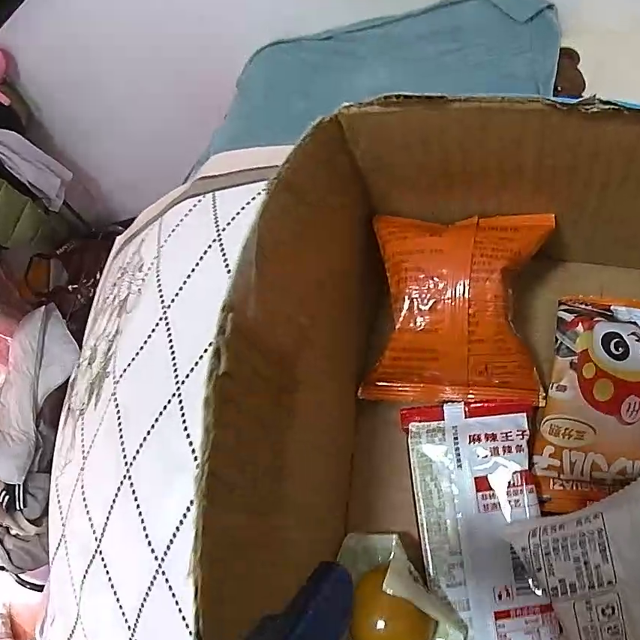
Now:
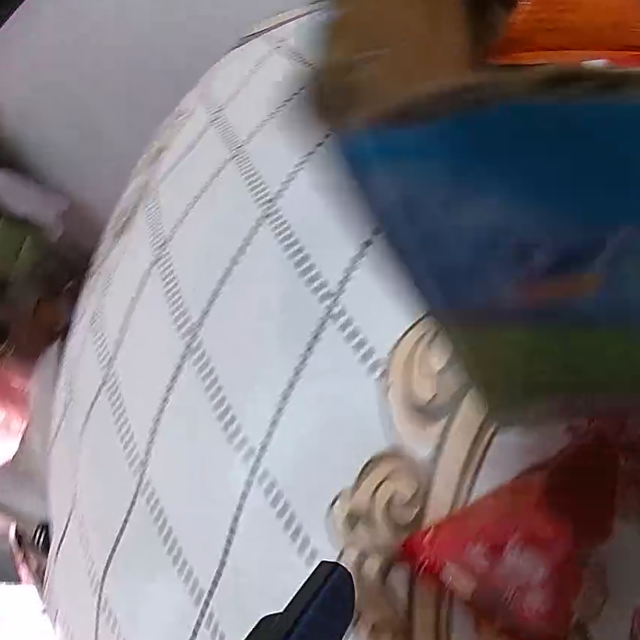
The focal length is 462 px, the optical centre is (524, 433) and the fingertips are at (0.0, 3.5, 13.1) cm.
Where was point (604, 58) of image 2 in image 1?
[460, 403]
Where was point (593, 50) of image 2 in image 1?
[453, 388]
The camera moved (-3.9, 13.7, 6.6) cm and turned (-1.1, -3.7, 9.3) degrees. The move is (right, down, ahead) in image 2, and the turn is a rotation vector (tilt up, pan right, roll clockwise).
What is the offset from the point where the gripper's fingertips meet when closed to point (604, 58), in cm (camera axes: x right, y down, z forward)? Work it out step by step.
Match in image 1: (460, 403)
Lens distortion: too large to triangulate
Estimated depth ≈ 13.6 cm
Right of the camera ≈ 3.1 cm
Down from the camera ≈ -14.9 cm
From the fingertips = (right, down, depth) - fingertips = (3.1, -14.9, 13.6) - (0.0, 3.5, 13.1) = (3.1, -18.4, 0.5) cm
Between the fingers? no
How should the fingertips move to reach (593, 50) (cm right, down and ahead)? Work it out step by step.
Match in image 1: (453, 388)
Lens distortion: too large to triangulate
Estimated depth ≈ 13.7 cm
Right of the camera ≈ 2.8 cm
Down from the camera ≈ -15.5 cm
From the fingertips = (right, down, depth) - fingertips = (2.8, -15.5, 13.7) - (0.0, 3.5, 13.1) = (2.8, -19.0, 0.6) cm
Between the fingers? no
